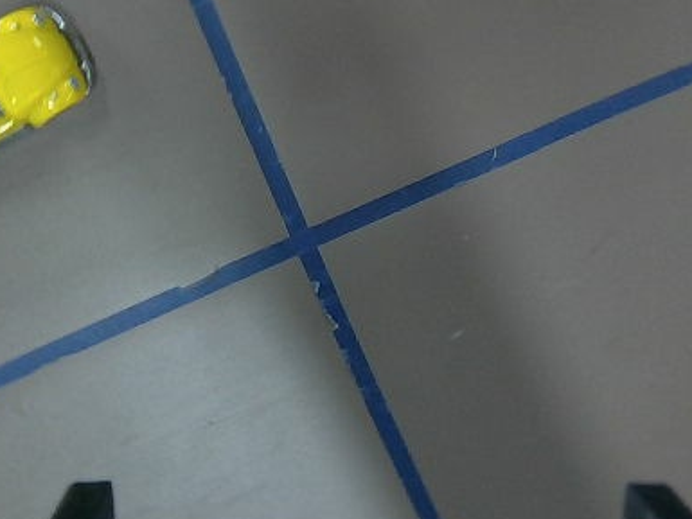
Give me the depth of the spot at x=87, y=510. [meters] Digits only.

0.137

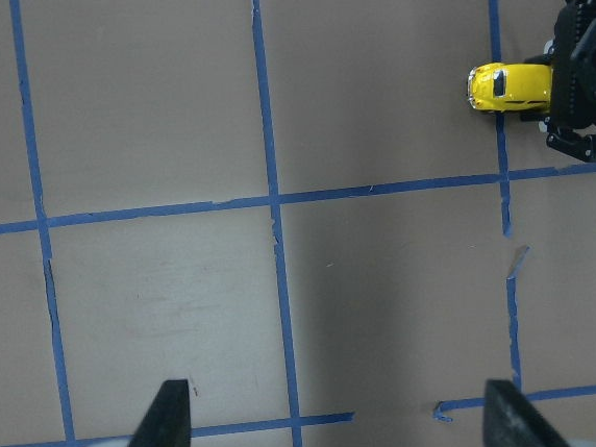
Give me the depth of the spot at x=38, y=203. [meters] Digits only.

0.499

